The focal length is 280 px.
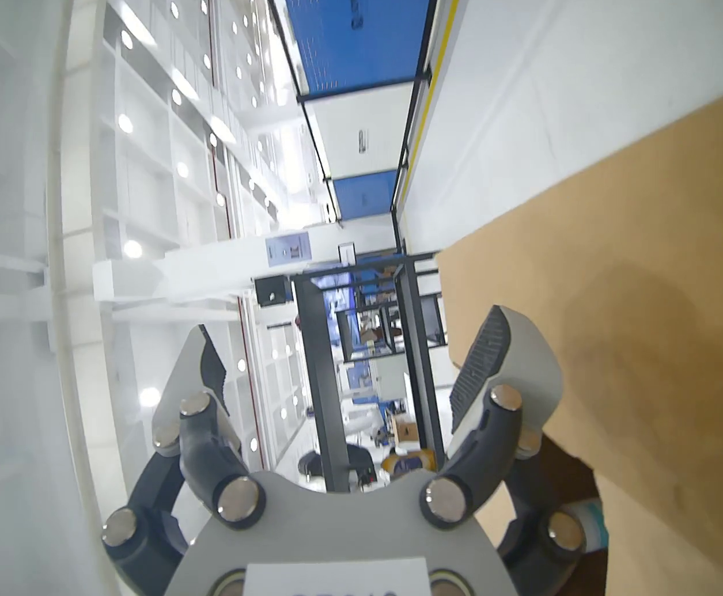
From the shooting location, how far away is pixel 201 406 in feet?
0.243

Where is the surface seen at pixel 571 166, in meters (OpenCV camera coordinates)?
(0.845, -0.524, 1.078)

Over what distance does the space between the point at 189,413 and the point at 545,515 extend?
0.094 metres

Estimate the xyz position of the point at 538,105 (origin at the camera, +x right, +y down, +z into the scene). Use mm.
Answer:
(794, -861, 1186)

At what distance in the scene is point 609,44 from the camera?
784 mm

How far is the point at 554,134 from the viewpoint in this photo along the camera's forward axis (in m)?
1.129

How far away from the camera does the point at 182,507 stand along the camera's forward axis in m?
3.679

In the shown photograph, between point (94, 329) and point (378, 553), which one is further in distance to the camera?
point (94, 329)

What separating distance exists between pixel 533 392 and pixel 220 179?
5.967 meters

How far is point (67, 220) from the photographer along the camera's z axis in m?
2.529

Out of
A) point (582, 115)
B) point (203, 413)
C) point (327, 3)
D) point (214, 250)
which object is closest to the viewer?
point (203, 413)

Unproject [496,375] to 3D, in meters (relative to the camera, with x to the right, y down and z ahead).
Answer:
(0.037, 0.022, 0.076)

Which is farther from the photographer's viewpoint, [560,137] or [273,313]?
[273,313]

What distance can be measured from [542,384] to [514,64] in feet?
5.889

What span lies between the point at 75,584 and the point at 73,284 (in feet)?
9.402

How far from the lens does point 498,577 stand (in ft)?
0.152

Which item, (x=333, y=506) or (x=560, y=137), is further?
(x=560, y=137)

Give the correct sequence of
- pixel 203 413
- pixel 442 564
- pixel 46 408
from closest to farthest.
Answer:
pixel 442 564 < pixel 203 413 < pixel 46 408

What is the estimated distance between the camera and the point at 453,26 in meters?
1.727

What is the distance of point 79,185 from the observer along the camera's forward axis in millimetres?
2522

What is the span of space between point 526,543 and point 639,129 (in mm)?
1216

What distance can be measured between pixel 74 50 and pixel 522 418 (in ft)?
15.168

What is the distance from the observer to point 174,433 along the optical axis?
0.241 feet
